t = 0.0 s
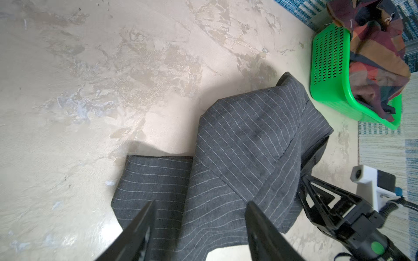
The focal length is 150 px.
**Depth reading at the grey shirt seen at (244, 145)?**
From the viewpoint of this photo, the grey shirt seen at (244, 145) is 22.1 cm away.

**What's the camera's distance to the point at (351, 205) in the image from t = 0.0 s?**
The point at (351, 205) in the image from t = 0.0 s lies at roughly 23.6 cm from the camera.

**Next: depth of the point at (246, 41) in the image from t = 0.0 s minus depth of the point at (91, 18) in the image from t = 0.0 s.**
The offset in depth of the point at (246, 41) in the image from t = 0.0 s relative to the point at (91, 18) in the image from t = 0.0 s is 12.5 cm.

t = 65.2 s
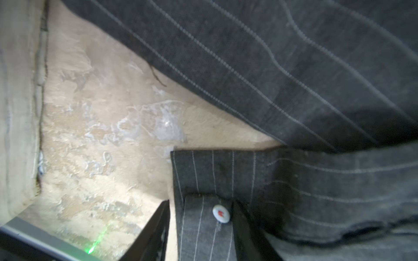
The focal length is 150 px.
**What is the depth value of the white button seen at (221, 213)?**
The depth of the white button seen at (221, 213) is 8.6 cm.

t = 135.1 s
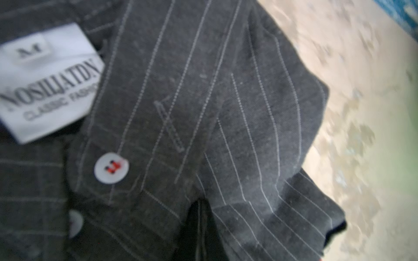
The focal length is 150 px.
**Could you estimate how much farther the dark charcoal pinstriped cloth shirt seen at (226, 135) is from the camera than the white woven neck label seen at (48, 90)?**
Along the viewing axis, the dark charcoal pinstriped cloth shirt seen at (226, 135) lies beyond the white woven neck label seen at (48, 90) by 2.8 cm.

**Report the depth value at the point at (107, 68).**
Relative to the camera, the point at (107, 68) sits at a depth of 7.0 cm.

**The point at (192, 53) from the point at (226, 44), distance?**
The real-world distance between the point at (192, 53) and the point at (226, 44) is approximately 2.0 cm.

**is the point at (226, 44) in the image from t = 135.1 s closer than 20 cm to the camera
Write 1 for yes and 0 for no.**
1

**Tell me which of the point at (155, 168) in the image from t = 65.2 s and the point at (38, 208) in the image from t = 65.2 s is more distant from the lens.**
Depth comparison of the point at (155, 168) in the image from t = 65.2 s and the point at (38, 208) in the image from t = 65.2 s: the farther is the point at (38, 208) in the image from t = 65.2 s.

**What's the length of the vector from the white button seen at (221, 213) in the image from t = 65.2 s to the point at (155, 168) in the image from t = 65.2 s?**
The Euclidean distance from the white button seen at (221, 213) in the image from t = 65.2 s to the point at (155, 168) in the image from t = 65.2 s measures 4.6 cm.

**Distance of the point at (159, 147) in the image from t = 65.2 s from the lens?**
The point at (159, 147) in the image from t = 65.2 s is at a depth of 8.5 cm.

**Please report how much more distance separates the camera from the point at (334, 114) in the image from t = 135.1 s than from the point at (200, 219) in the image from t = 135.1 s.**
The additional distance from the camera to the point at (334, 114) in the image from t = 135.1 s, beyond the point at (200, 219) in the image from t = 135.1 s, is 8.6 cm.

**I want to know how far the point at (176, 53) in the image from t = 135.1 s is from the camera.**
The point at (176, 53) in the image from t = 135.1 s is at a depth of 7.5 cm.

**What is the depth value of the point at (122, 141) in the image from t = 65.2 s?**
The depth of the point at (122, 141) in the image from t = 65.2 s is 8.7 cm.

